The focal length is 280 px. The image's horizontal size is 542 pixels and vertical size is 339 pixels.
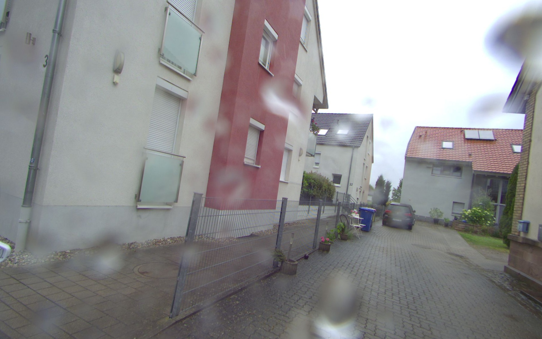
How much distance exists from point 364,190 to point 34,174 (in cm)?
3027

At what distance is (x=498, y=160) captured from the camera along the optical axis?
78.2ft

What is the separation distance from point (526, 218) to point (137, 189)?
10.3 metres

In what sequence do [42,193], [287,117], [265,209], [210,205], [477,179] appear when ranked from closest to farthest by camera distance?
[42,193]
[210,205]
[265,209]
[287,117]
[477,179]

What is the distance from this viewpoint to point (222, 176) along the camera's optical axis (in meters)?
7.18

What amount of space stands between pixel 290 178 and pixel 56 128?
8985 mm

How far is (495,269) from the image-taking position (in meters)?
8.80

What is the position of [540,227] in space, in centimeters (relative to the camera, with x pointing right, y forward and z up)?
(688, 715, -125)

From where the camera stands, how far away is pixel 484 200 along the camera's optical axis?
20933 millimetres

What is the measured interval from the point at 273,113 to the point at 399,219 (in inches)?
471

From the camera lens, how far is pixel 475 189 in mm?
23750

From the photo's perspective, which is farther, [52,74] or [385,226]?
[385,226]

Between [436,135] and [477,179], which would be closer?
[477,179]

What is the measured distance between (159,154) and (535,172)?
395 inches

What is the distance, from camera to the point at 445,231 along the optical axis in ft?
60.5

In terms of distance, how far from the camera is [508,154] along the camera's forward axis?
956 inches

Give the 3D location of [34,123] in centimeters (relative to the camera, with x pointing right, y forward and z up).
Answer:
(-381, 445, 83)

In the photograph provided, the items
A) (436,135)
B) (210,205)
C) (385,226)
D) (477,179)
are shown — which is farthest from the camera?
(436,135)

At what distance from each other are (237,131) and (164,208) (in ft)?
8.72

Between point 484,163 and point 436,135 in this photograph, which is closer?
point 484,163

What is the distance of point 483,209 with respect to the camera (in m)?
20.8

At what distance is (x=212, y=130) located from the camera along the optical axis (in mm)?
7257

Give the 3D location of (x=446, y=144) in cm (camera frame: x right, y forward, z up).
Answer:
(1792, 2861, 320)
